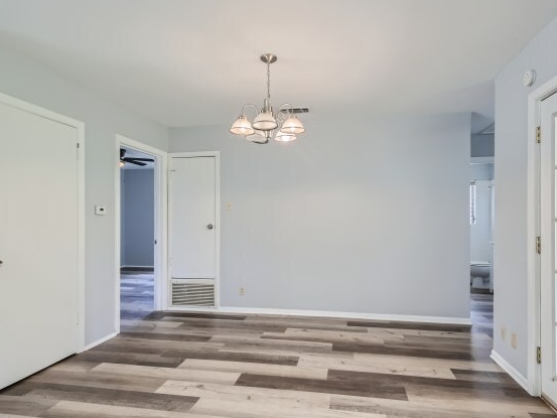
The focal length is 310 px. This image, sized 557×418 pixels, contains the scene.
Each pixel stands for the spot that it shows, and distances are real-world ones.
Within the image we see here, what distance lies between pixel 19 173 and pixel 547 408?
4167 mm

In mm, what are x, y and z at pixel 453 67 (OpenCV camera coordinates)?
(1506, -1206, 2619)

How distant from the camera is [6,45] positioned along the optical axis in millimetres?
2449

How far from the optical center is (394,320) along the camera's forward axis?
3777 millimetres

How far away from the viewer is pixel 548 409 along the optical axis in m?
1.93

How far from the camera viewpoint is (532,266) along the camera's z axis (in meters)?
2.13

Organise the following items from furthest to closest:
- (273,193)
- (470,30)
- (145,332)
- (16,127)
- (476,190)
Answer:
(476,190)
(273,193)
(145,332)
(16,127)
(470,30)

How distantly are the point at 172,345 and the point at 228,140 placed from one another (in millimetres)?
2662

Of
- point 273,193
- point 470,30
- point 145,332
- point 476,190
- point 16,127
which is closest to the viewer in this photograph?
point 470,30

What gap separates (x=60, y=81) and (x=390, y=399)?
149 inches

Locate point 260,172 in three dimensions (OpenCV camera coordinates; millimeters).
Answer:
(-238, -489, 4259)

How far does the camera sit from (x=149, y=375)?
2.58 meters

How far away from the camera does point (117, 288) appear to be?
3.55 metres

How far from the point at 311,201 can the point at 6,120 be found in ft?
9.90

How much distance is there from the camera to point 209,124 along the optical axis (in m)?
4.40

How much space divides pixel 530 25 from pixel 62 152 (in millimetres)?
3775

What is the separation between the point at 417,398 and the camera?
2.10 meters

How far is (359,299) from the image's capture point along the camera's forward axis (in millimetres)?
3913

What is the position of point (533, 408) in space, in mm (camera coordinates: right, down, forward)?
(1705, 1334, 1944)

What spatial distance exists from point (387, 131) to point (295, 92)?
141 centimetres

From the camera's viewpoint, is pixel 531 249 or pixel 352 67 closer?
pixel 531 249

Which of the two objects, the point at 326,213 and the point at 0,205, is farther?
the point at 326,213

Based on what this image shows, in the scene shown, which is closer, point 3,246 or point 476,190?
point 3,246
